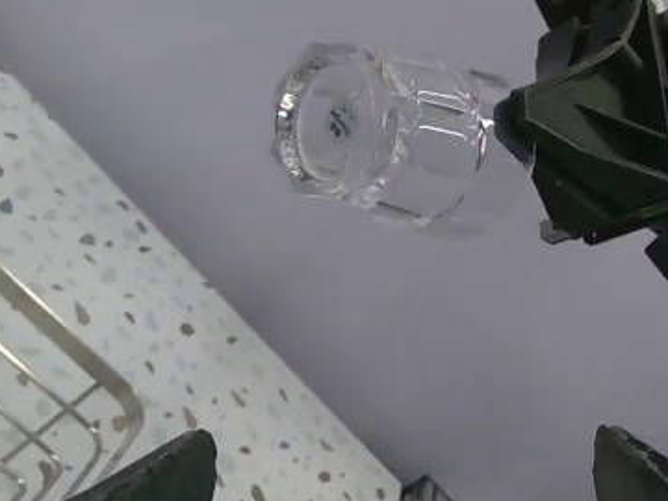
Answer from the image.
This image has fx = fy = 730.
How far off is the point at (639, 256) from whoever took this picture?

72.1 centimeters.

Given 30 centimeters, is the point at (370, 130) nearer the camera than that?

Yep.

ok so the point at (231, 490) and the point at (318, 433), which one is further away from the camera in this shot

It's the point at (318, 433).

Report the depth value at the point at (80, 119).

About 80.3 centimeters.

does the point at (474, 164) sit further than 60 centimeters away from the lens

Nope.

